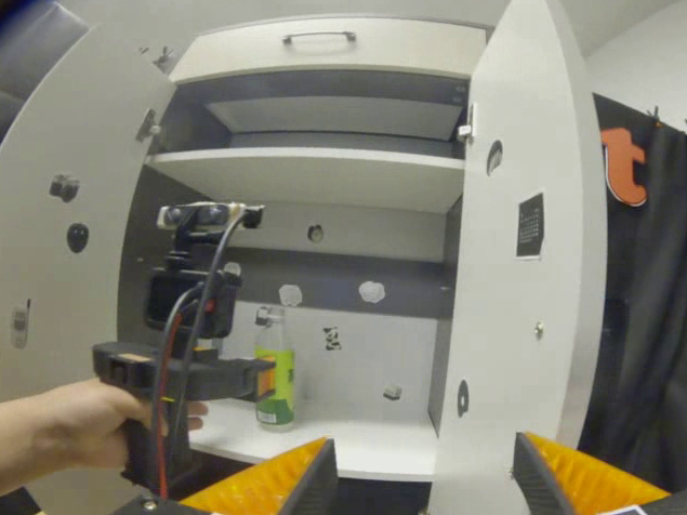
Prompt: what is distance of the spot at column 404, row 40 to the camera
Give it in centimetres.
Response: Close to 42.5 cm.

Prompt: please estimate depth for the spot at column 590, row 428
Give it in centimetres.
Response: The depth is 65.9 cm.

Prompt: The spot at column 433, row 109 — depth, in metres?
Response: Maybe 0.560 m.

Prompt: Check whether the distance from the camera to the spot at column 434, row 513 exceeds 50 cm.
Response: No.

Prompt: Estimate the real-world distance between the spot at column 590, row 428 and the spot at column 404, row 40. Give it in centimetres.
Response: Approximately 110.7 cm.

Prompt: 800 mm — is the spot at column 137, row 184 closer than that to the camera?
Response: Yes.

